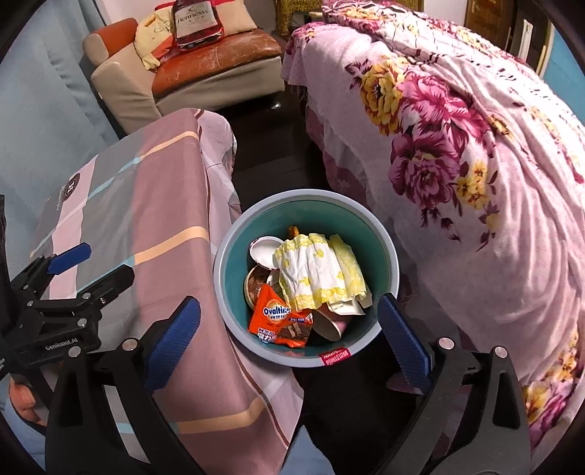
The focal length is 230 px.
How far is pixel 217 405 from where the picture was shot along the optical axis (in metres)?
0.162

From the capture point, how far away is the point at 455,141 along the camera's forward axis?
0.629 ft

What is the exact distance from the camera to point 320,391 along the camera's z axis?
0.538 meters

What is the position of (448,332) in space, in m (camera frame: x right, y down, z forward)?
(0.244, 0.148, 0.257)

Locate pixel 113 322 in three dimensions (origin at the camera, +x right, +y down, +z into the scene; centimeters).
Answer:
(-22.2, 11.0, 20.4)

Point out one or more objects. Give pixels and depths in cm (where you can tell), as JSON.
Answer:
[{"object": "orange Ovaltine packet", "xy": [280, 320], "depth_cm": 26.5}, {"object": "paper cup", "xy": [331, 325], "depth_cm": 29.5}, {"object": "pink floral cover", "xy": [475, 146]}, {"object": "white lid", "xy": [261, 252], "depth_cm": 36.2}, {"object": "teal bin", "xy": [388, 252], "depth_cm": 26.4}]

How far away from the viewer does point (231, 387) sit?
17.2 centimetres

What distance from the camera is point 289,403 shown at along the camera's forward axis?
257mm

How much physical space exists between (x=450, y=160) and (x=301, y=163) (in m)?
0.811

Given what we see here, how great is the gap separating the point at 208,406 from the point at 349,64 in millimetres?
532

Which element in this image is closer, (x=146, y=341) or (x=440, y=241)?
(x=146, y=341)

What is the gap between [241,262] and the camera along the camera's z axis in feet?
1.108

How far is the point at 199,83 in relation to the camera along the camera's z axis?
0.800 meters

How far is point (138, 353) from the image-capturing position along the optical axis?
60 mm

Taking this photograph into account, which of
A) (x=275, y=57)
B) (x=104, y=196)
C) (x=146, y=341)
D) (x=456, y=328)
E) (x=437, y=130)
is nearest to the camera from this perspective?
(x=146, y=341)

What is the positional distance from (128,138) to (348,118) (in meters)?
0.473

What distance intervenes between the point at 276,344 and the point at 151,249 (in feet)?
0.670

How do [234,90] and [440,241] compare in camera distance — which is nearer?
[440,241]
